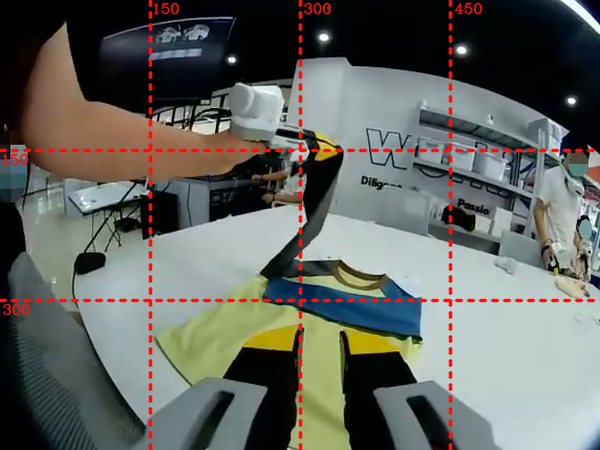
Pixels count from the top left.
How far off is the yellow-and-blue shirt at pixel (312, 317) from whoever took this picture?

35 cm, roughly.

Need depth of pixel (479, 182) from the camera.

Its depth is about 202 cm.

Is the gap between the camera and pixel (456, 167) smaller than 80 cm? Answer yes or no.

no

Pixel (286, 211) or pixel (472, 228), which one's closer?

Pixel (286, 211) is the nearer one.

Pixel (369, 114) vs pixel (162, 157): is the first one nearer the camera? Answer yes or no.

no

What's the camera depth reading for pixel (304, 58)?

The depth is 244 cm.

